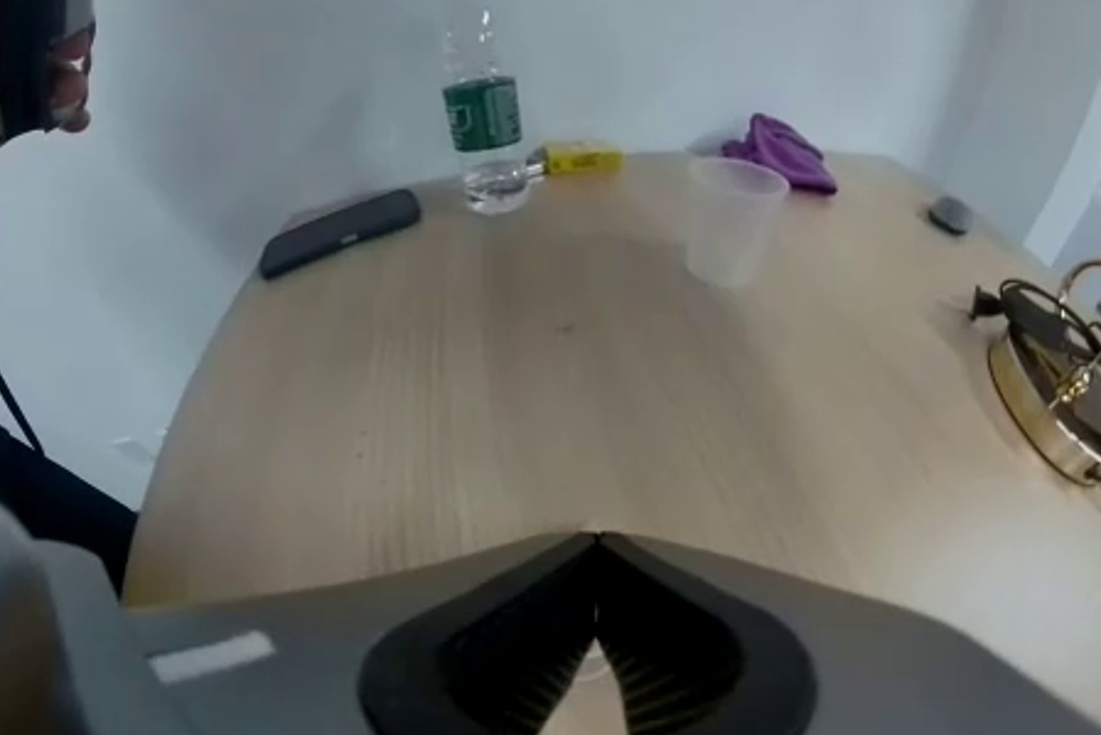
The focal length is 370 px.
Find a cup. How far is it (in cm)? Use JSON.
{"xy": [738, 222], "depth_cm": 23.1}
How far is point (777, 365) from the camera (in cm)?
21.5
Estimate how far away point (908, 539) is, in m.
0.140
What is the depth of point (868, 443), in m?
0.176
